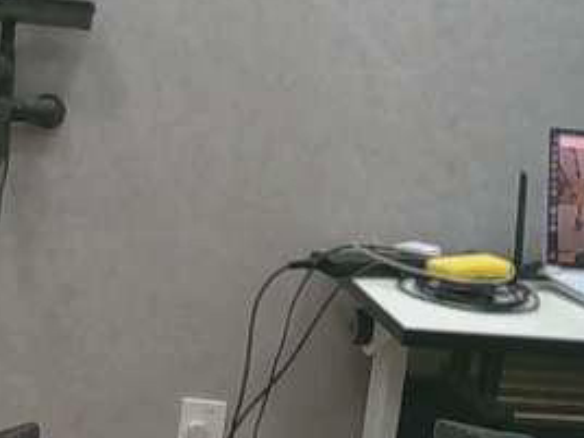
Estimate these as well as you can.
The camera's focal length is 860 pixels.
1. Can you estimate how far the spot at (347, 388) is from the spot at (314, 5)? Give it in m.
0.70 m
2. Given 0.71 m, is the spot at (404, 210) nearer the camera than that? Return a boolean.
false
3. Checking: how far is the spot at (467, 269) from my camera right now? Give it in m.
1.29 m
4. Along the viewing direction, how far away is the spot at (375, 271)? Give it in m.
1.34 m
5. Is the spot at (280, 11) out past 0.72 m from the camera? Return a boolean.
true
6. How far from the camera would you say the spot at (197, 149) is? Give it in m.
1.51 m
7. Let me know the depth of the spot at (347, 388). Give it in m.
1.61 m
